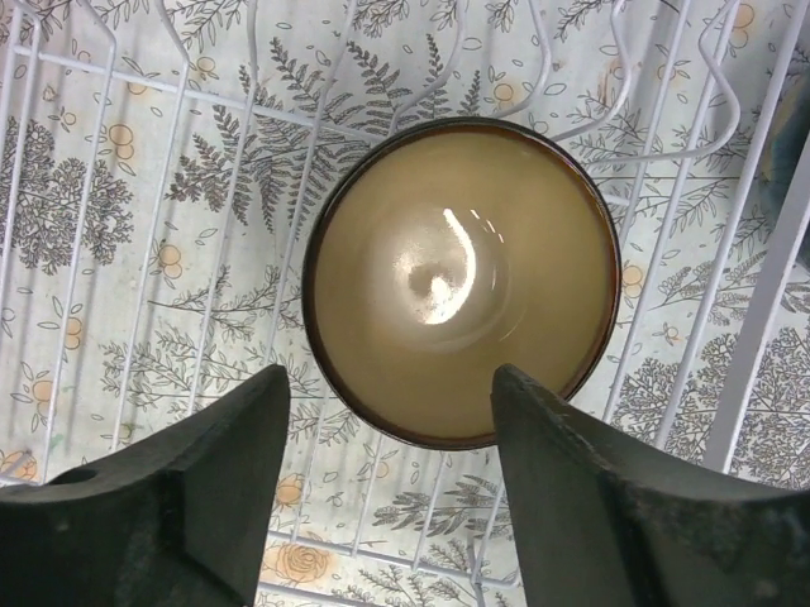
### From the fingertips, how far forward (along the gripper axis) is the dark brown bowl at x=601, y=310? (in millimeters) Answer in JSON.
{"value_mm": 37}

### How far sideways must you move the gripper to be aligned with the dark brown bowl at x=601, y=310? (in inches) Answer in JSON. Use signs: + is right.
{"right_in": 2.8}

